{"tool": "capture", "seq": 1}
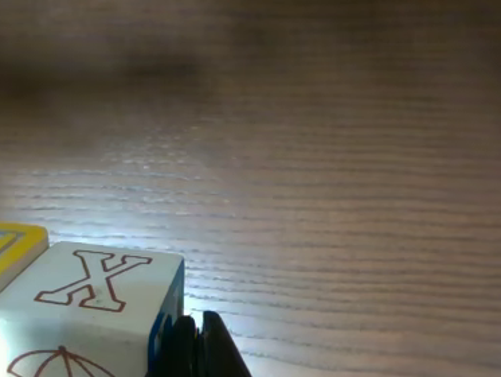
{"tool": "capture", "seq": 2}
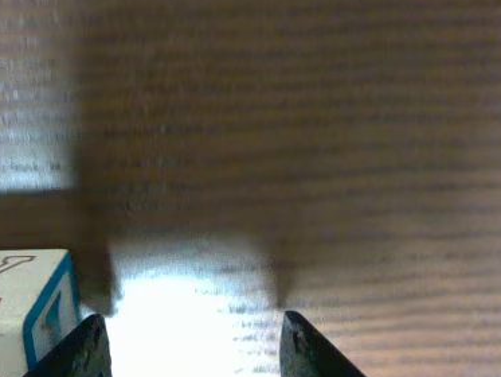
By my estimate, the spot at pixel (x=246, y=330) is 0.108 m from the camera.
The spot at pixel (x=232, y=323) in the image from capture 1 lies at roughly 0.195 m from the camera.
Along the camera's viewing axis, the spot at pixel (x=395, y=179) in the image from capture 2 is 0.103 m out.
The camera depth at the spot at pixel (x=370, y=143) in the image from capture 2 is 0.099 m.
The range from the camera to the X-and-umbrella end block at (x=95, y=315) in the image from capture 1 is 0.077 m.
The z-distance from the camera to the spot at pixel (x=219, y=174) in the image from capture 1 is 0.185 m.
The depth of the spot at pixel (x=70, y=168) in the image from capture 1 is 0.178 m.
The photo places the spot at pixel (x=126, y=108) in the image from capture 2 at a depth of 0.087 m.
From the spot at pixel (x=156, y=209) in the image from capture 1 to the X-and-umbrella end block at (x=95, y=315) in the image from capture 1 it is 0.109 m.
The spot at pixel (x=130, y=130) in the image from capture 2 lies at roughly 0.089 m from the camera.
